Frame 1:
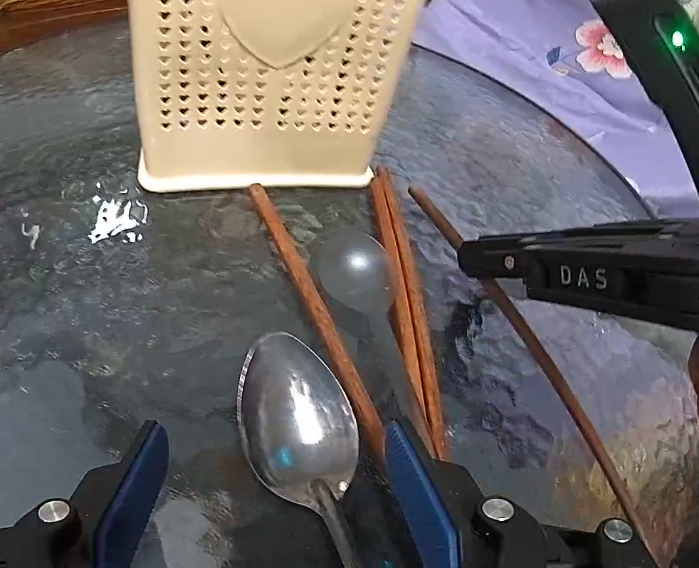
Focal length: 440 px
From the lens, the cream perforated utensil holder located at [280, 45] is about 17.1 cm away.
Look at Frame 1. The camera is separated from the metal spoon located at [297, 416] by 12.2 cm.
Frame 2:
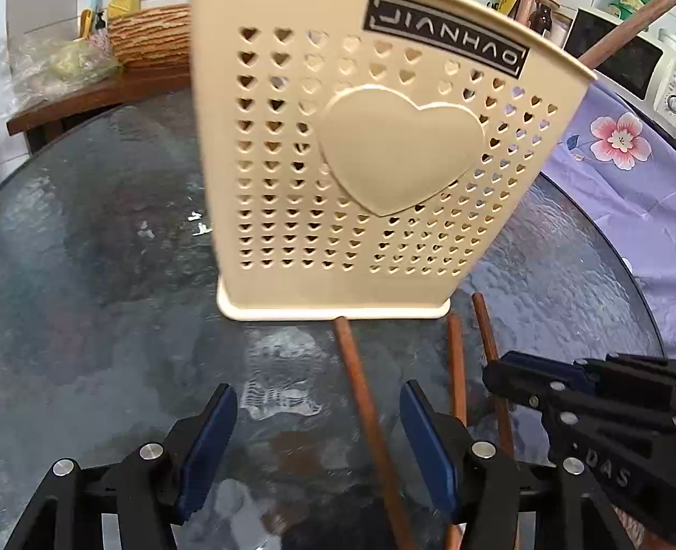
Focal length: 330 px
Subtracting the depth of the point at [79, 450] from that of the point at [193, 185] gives 13.6 cm.
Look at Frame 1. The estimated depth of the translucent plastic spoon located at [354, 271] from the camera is 18.1 cm.
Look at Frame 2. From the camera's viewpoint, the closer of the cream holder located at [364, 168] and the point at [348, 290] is the cream holder located at [364, 168].
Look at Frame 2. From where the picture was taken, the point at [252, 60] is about 7.2 cm away.
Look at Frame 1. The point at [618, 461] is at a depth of 16.4 cm.
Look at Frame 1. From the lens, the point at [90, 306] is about 15.4 cm away.
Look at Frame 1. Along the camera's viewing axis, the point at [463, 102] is 41.7 cm out.
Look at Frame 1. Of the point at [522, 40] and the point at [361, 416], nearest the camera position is the point at [361, 416].
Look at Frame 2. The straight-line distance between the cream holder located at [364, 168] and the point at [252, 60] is 5.0 cm.
